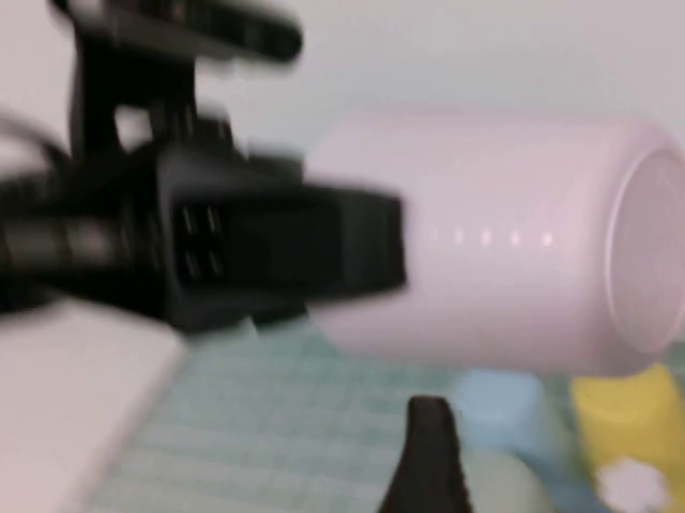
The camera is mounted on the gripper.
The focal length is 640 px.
**Question:** Would you say the surface at (364, 214) is behind the surface at (122, 333), depth-wise, from the camera's view? (Y/N)
**Answer:** N.

**Question:** please estimate depth for the surface at (183, 479)
**Answer:** 66 cm.

**Question:** Estimate how far from the lens the surface at (20, 480) is.
**Answer:** 74 cm.

**Question:** Along the viewing direction, how far away is the surface at (539, 424)?
**Answer:** 41 cm.

**Question:** Q: distance between the surface at (183, 479) and the surface at (102, 482)?
**Answer:** 11 cm.

**Question:** What's the depth to the surface at (370, 26)?
**Answer:** 55 cm.

